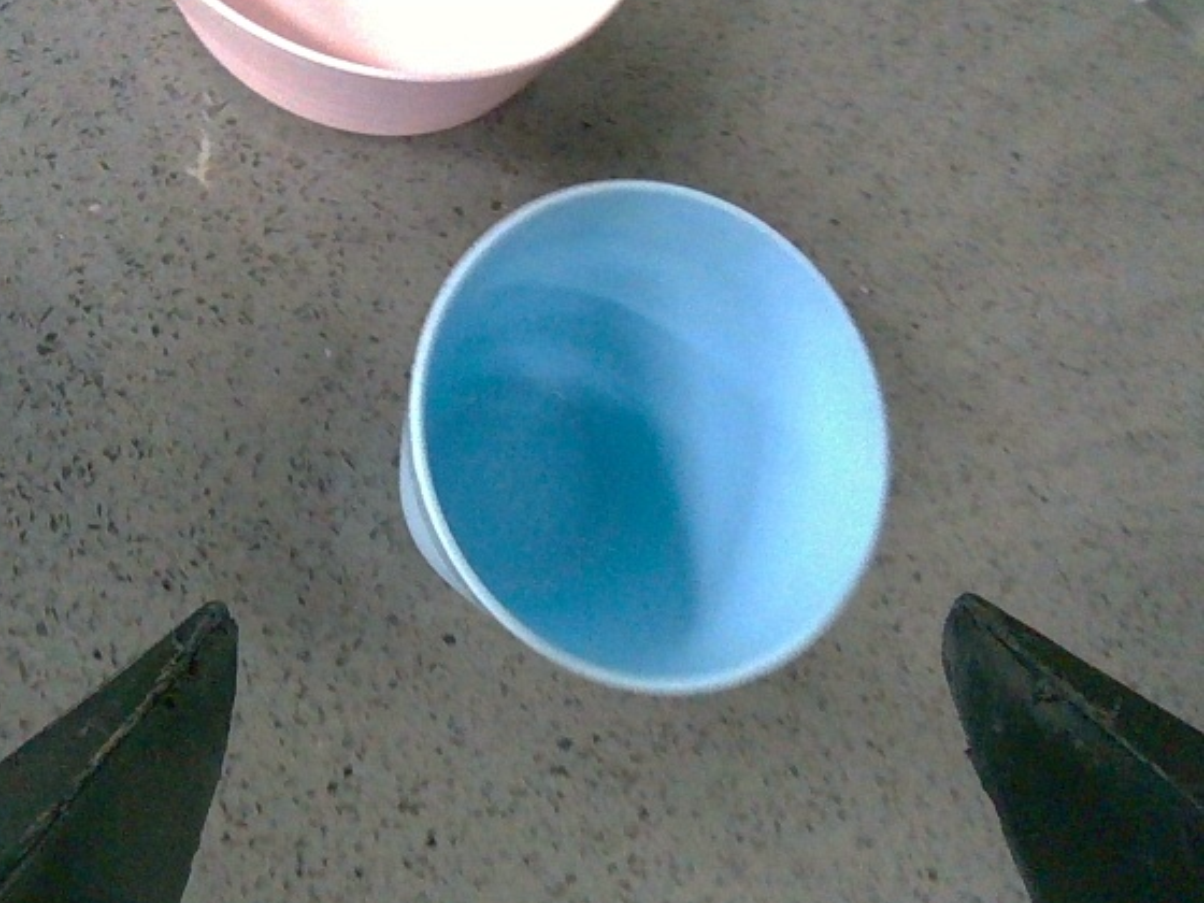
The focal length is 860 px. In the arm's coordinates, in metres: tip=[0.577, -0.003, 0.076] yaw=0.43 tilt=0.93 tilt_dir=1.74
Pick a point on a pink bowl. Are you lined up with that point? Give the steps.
Pink bowl: pixel (390, 20)
Spot straight below the gripper: (542, 634)
Offset right in the picture ≈ -0.018 m
Offset up in the picture ≈ 0.157 m
Picture right, in the arm's axes = (cos(yaw), sin(yaw)) = (cos(0.43), sin(0.43)) = (0.909, 0.417)
Picture up, in the arm's axes = (-sin(yaw), cos(yaw)) = (-0.417, 0.909)
Move = offset right × picture right + offset up × picture up = -0.018 × (0.909, 0.417) + 0.157 × (-0.417, 0.909) = (-0.082, 0.135) m
New position = tip + move = (0.577, -0.003) + (-0.082, 0.135) = (0.495, 0.132) m
Length of the move = √((-0.082)² + 0.135²) = 0.158 m
Lined up (within 0.02 m)? 0.158 ≥ 0.02, so no
